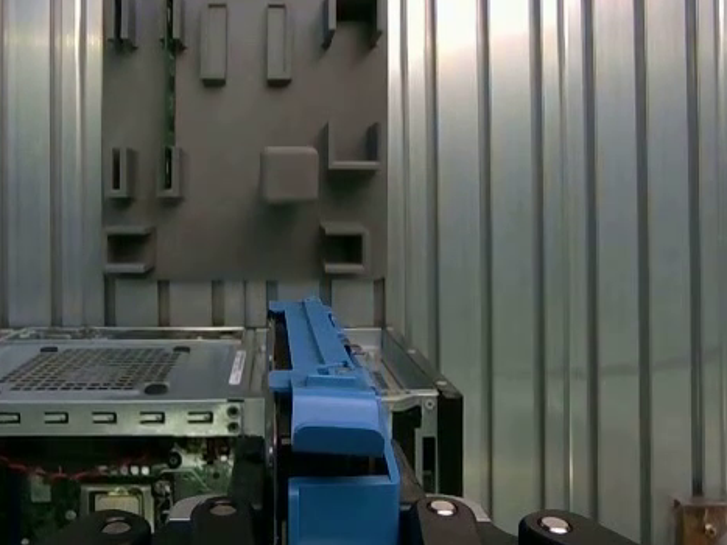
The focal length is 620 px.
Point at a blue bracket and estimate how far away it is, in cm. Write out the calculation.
Position in the image: (341, 516)
Edge pixels: (291, 440), (388, 429)
Span in the image = sqrt((388 - 291)^2 + (440 - 429)^2) = 98 px
Actual span ≈ 1.8 cm
Depth = focal length * actual span / span in the image = 620 * 1.8 / 98 = 11.4 cm
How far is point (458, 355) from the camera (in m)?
0.456
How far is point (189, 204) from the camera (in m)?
0.445
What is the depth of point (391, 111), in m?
0.458
